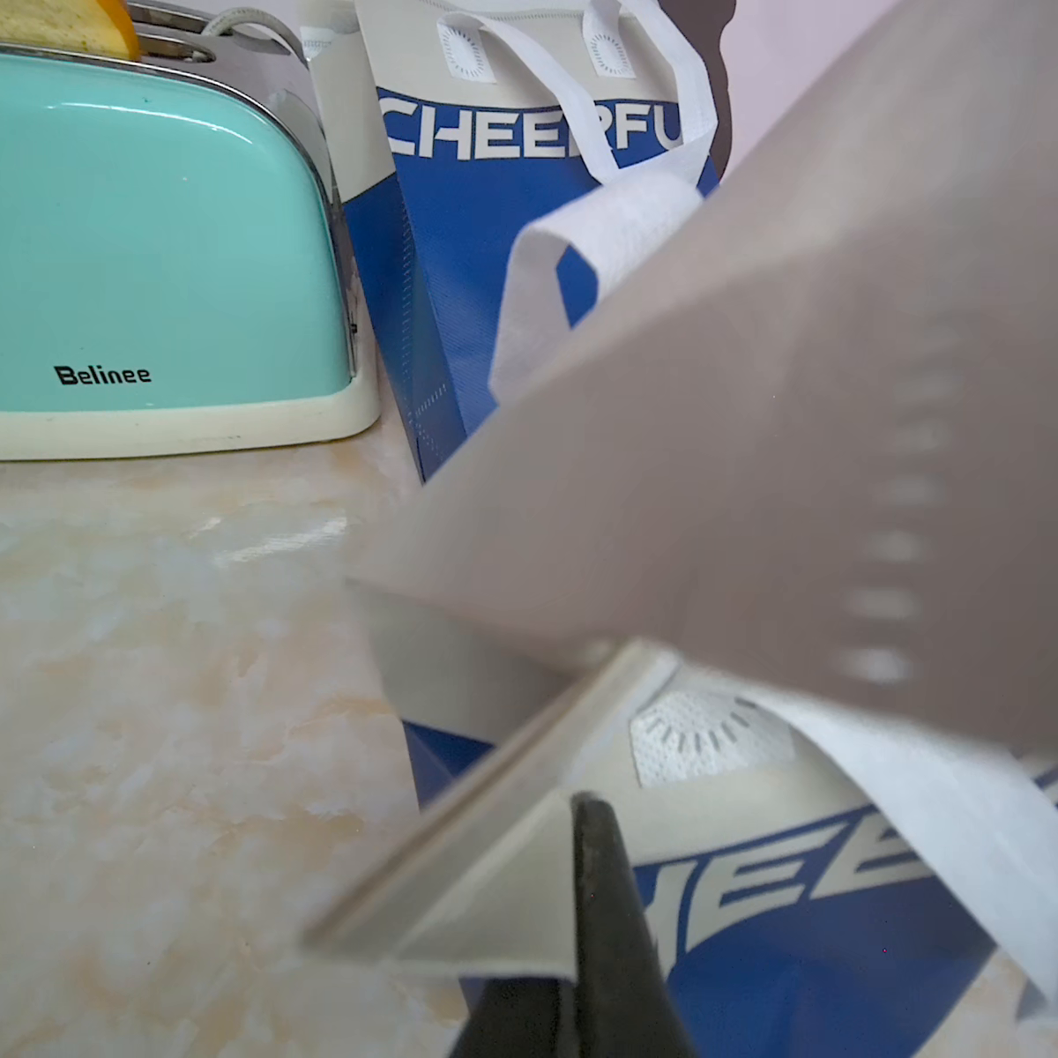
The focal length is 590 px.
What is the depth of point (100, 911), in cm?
21.2
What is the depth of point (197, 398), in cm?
34.0
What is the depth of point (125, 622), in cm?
28.6
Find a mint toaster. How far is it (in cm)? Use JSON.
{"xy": [42, 236], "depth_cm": 27.2}
